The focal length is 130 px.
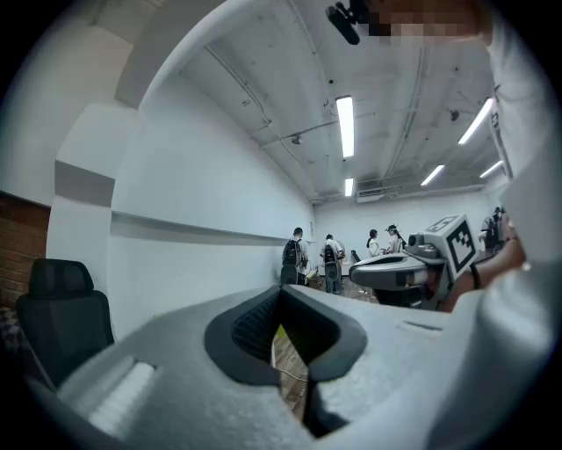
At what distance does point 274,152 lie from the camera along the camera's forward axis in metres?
2.420

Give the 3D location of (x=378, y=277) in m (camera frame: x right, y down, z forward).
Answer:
(0.123, 0.069, 0.139)

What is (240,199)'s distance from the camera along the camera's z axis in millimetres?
1611

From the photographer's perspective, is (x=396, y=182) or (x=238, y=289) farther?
(x=396, y=182)

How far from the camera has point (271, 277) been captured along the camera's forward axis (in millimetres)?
2266

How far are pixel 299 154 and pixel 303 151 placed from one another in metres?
0.117

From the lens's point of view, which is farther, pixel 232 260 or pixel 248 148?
pixel 248 148

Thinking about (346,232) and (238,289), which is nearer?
(238,289)

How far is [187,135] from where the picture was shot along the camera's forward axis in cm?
98.5

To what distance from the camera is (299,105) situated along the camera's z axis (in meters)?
1.592

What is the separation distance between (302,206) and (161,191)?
352.1cm

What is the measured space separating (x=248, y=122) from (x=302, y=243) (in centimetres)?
228.9

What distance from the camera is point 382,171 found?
3369 millimetres

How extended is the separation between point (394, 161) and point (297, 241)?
3424 millimetres

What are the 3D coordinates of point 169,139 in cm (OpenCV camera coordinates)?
(-96.2, -72.2, 82.4)

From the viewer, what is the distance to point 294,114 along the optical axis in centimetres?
174.5

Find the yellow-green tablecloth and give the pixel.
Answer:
[279, 335]

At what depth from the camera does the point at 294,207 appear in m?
3.336
